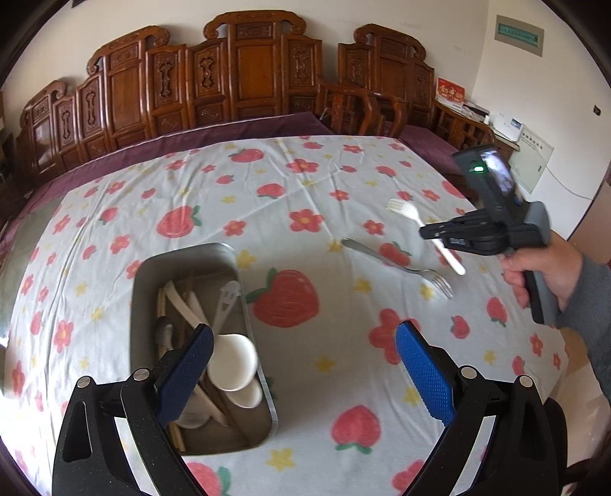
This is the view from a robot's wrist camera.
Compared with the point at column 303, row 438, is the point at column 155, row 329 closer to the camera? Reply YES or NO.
NO
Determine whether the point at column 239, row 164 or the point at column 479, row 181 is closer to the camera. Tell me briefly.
Should be the point at column 479, row 181.
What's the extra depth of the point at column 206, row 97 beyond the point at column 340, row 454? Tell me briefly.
Roughly 72.6 cm farther from the camera.
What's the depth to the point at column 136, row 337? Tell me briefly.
Maybe 17.7 cm.
